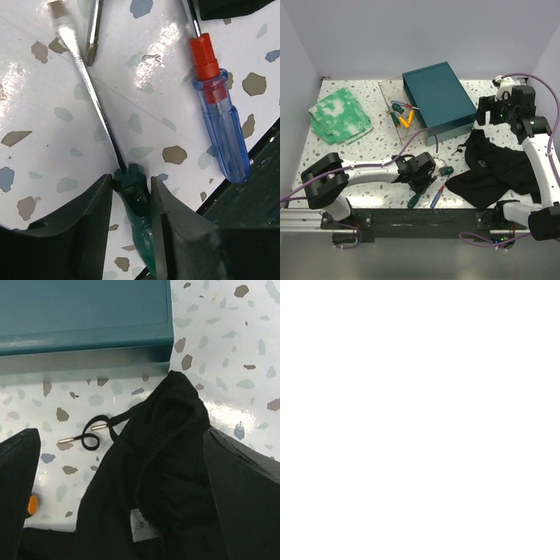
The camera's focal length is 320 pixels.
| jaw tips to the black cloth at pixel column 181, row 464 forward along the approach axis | 8.3 cm |
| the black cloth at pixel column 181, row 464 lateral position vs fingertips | 6.5 cm right |
